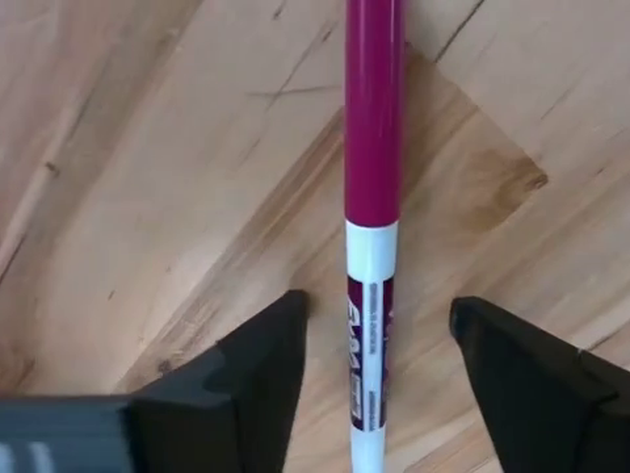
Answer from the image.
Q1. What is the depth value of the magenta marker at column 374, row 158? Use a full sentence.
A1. The camera depth at the magenta marker at column 374, row 158 is 6.4 centimeters.

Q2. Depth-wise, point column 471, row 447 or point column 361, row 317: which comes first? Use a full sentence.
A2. Of point column 471, row 447 and point column 361, row 317, nearest the camera position is point column 361, row 317.

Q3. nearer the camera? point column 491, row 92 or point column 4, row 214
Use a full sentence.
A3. For point column 491, row 92 versus point column 4, row 214, closer to the camera is point column 491, row 92.

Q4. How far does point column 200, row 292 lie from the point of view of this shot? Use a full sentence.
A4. Point column 200, row 292 appears at a camera distance of 9.7 centimeters.

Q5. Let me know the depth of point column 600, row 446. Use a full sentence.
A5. Looking through the camera, point column 600, row 446 is about 5.2 centimeters away.

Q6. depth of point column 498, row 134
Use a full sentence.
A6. The image puts point column 498, row 134 at a depth of 6.8 centimeters.

